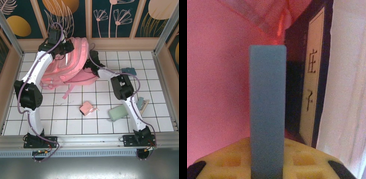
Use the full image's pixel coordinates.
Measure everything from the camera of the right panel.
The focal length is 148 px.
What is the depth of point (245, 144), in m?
0.080
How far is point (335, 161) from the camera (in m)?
0.062
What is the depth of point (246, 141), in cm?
8.3
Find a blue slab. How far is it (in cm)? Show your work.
Pixel: (267, 104)
Opposite edges: (249, 112), (284, 112)
Span in the image = 284 - 249 = 35 px
True span ≈ 1.3 cm
Depth = focal length · true span / span in the image = 148 · 1.3 / 35 = 5.5 cm
